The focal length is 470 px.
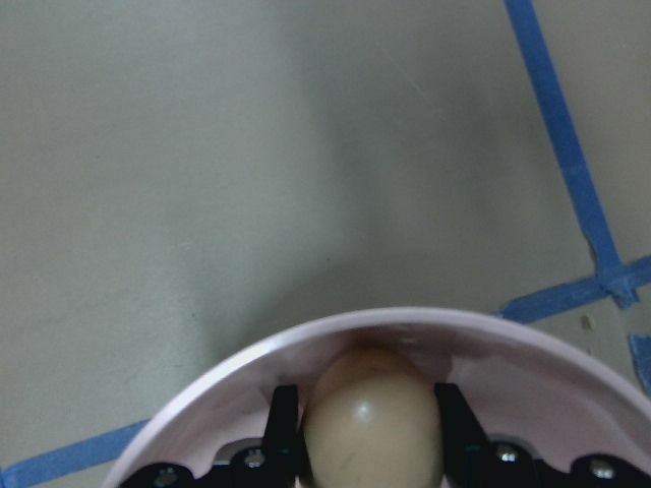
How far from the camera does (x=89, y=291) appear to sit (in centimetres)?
17.0

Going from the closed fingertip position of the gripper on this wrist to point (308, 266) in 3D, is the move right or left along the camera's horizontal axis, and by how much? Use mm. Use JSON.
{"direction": "left", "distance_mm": 20}

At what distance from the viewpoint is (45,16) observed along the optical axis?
17.2 centimetres

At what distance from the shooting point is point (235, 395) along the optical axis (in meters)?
0.167

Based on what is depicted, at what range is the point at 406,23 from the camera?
17.4 cm

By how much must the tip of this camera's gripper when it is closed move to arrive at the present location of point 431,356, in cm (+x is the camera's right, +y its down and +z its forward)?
(2.6, -1.6, 1.6)

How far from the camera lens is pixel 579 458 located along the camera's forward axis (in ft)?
0.357

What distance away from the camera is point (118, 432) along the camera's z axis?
0.555 feet

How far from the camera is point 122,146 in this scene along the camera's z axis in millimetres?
171

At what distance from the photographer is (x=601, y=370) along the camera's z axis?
0.171 metres

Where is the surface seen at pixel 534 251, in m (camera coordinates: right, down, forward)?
(0.076, 0.002, 0.173)

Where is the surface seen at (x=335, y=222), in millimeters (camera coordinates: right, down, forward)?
(3, -9, 172)

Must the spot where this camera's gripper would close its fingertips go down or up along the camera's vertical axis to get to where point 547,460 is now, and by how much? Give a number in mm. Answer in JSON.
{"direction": "down", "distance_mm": 21}

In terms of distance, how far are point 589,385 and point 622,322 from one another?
0.085 ft

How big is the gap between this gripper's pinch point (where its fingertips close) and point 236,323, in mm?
55

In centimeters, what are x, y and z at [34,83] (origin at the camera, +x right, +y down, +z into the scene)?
(-10.7, -5.9, 17.1)

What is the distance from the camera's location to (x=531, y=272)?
6.80 inches

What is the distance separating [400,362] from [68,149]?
0.456ft

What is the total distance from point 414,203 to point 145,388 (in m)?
0.118

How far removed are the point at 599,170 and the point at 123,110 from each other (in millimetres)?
176

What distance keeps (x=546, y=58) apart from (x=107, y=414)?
0.206 metres

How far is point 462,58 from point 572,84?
0.138 feet
